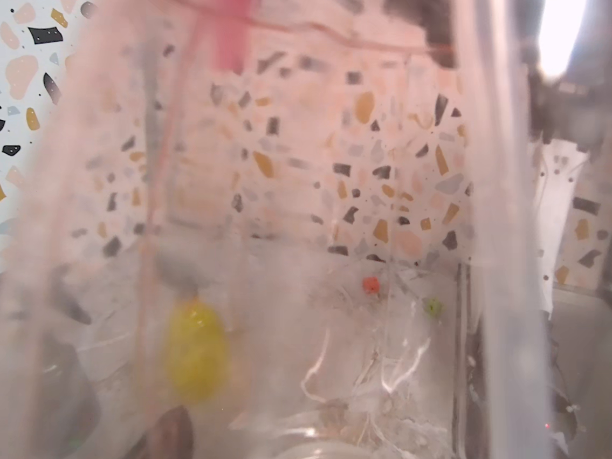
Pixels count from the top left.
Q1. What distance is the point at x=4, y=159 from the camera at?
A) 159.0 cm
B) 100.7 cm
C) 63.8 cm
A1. C

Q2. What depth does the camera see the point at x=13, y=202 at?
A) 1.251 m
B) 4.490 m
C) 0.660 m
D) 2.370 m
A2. C

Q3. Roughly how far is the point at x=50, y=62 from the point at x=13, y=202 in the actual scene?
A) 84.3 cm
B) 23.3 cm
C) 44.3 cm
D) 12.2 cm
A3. B

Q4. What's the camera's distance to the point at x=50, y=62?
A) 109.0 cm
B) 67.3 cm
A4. B

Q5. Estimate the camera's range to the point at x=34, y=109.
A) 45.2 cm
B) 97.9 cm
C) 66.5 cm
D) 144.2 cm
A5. C

